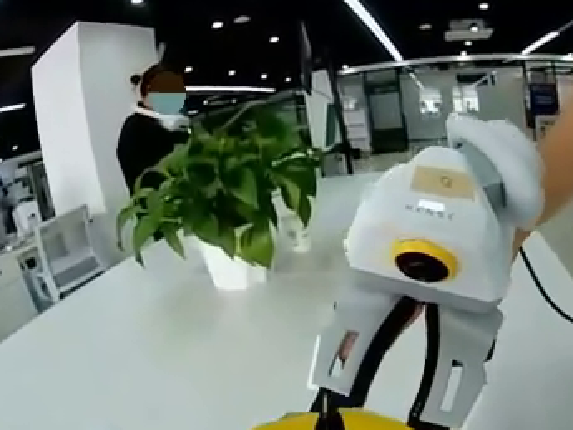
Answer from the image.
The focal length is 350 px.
[INFO] the potted plant at column 223, row 195 camera depth (meters): 0.6
[INFO] larger camera distance point column 87, row 231 or point column 369, row 98: point column 369, row 98
[INFO] point column 88, row 190 depth (meters): 2.9
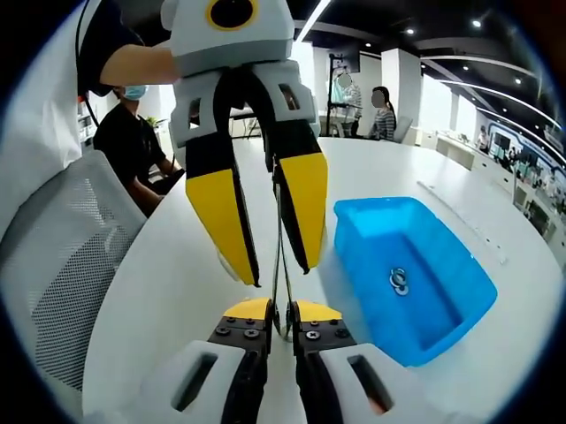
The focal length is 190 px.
[INFO] larger camera distance the blue container at column 363, row 256 or point column 200, row 203: blue container at column 363, row 256
[INFO] point column 339, row 235 depth (meters): 0.2
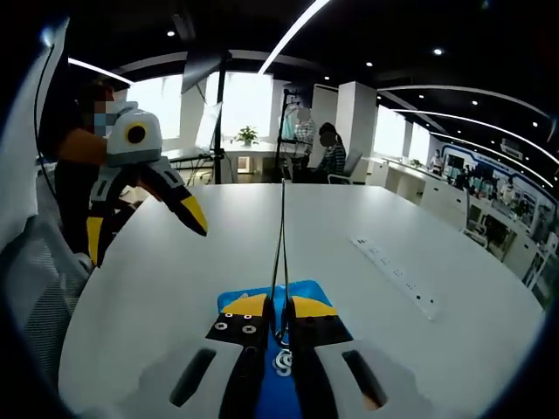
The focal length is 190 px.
[INFO] larger camera distance point column 222, row 189 or point column 235, row 79: point column 235, row 79
[INFO] point column 350, row 283 depth (meters): 0.3
